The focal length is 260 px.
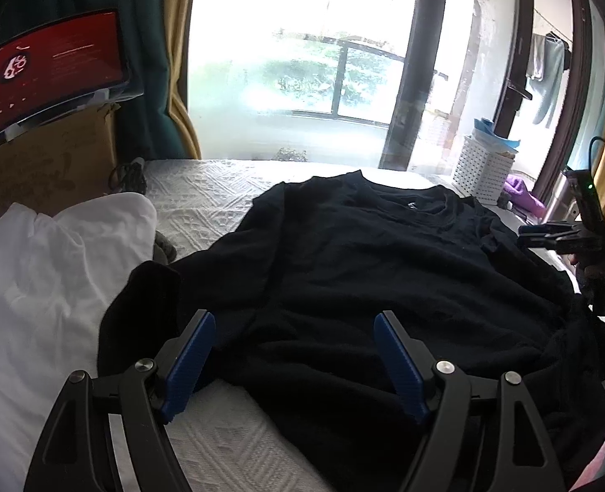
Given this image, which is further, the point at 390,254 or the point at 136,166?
the point at 136,166

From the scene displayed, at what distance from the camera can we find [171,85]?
0.927ft

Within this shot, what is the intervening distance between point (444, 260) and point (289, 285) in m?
0.183

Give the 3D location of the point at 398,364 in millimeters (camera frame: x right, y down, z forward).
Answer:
(36, 44, 84)

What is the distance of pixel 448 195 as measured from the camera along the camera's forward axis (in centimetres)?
39.3

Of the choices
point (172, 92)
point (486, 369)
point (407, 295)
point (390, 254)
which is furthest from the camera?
point (172, 92)

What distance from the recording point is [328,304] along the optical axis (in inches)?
8.04

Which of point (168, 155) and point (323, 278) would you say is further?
point (168, 155)

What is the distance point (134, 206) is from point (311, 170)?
287mm

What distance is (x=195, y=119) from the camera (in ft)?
1.296

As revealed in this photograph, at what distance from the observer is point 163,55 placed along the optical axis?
235mm

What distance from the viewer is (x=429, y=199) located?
38.8cm

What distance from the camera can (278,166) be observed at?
0.415m

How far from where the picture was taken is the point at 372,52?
1.266ft

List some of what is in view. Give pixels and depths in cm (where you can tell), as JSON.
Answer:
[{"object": "white quilted bed", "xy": [215, 197], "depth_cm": 31.2}, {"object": "black T-shirt", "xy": [360, 260], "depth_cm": 25.4}, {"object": "red screen", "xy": [52, 68]}, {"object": "cardboard box", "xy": [48, 164]}, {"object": "white garment", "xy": [40, 272]}]

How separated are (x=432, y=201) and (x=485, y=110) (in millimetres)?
411

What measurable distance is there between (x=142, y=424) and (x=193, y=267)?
0.160 m

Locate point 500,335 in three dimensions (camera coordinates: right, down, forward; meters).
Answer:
(0.201, 0.089, 0.189)
